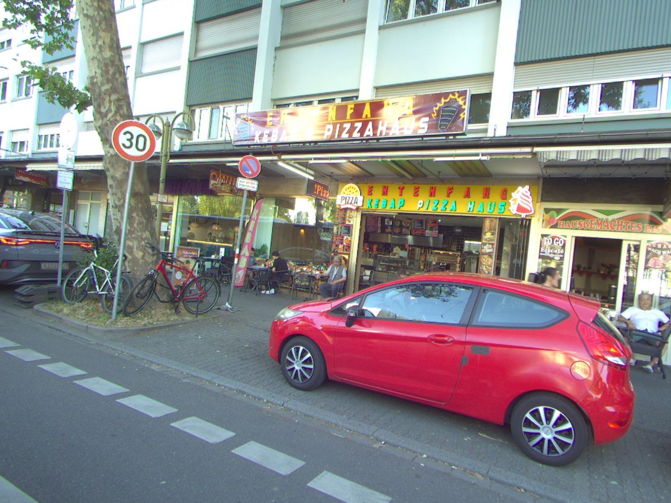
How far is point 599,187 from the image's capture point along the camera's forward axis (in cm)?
814

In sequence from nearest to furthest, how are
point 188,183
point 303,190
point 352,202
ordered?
point 352,202 → point 303,190 → point 188,183

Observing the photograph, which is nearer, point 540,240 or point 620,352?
point 620,352

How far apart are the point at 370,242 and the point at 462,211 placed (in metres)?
8.09

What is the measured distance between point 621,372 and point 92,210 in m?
19.8

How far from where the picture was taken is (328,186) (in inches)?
441

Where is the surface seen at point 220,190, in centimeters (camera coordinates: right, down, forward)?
(-320, -165, 1170)

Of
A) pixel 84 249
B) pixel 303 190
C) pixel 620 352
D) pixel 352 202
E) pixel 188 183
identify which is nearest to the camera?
pixel 620 352

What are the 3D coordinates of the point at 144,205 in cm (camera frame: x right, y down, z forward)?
(-304, -71, 674)

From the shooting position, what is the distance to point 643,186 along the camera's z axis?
7776 millimetres

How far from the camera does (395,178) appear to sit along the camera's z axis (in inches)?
414

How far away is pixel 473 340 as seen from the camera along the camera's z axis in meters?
3.67

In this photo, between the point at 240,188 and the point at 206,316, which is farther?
the point at 240,188

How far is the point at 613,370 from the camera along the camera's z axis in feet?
10.6

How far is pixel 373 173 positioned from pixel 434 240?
18.0 ft

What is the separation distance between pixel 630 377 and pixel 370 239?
46.9ft

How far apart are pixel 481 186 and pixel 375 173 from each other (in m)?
2.63

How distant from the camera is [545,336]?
137 inches

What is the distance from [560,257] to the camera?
27.6ft

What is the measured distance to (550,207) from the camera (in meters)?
8.62

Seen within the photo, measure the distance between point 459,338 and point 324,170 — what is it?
7875 millimetres

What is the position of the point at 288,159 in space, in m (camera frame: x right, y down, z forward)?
(-1.08, -2.05, 9.64)

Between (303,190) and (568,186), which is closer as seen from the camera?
(568,186)
